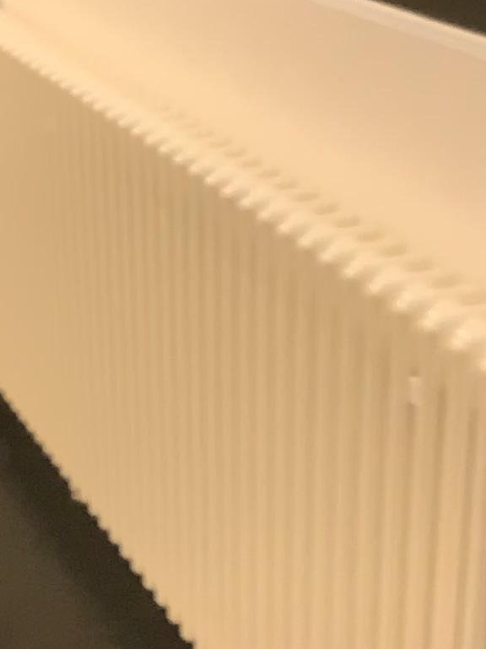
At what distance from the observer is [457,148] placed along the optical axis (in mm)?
1366

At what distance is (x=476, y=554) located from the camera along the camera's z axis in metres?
1.27

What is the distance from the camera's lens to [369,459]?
1426 mm

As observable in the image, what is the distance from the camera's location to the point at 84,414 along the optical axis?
2284 millimetres

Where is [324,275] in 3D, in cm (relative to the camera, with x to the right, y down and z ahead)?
(9, -5, 144)

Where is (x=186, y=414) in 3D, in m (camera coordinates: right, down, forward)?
(-0.08, 0.12, 1.87)

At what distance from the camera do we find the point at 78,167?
6.85 feet

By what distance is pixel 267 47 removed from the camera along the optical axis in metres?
1.68

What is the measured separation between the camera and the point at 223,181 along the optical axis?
1.63m

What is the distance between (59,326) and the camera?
232 cm

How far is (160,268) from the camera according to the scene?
1.86 meters
